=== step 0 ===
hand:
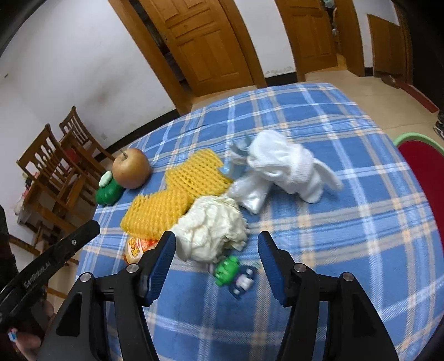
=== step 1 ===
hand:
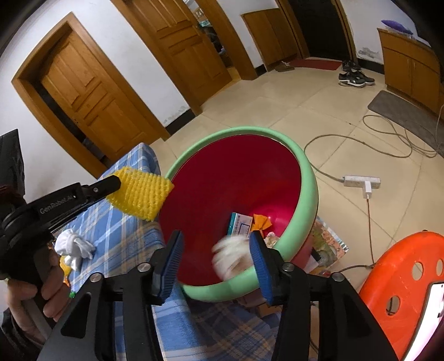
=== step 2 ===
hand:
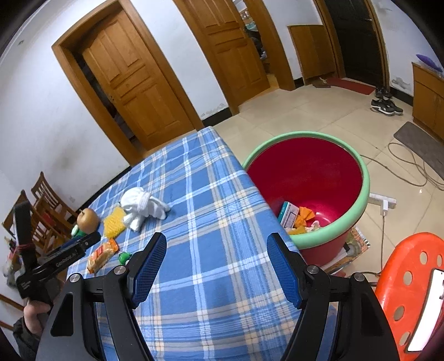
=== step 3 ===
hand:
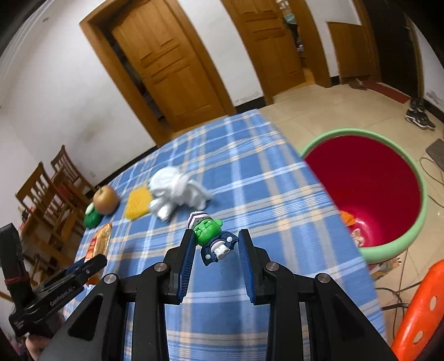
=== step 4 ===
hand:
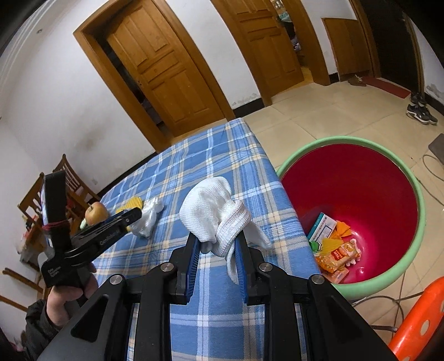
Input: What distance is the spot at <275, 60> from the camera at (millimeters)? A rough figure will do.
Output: 1580 millimetres
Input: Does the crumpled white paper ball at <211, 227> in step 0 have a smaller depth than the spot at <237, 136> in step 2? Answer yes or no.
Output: yes
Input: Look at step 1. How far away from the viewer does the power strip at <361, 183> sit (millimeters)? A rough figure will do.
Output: 544 millimetres
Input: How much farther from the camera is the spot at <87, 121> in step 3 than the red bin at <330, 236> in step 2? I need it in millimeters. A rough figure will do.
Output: 1308 millimetres
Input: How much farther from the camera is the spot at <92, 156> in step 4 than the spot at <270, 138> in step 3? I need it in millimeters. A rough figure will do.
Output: 1485 millimetres
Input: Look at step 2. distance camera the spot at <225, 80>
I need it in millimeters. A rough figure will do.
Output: 1619 millimetres
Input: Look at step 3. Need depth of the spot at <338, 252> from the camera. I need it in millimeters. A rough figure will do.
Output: 127 millimetres
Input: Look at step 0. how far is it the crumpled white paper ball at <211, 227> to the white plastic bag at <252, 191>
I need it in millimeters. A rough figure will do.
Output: 57 millimetres
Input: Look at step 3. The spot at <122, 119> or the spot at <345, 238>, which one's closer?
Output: the spot at <345, 238>
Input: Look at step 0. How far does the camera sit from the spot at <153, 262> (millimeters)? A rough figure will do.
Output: 78 millimetres
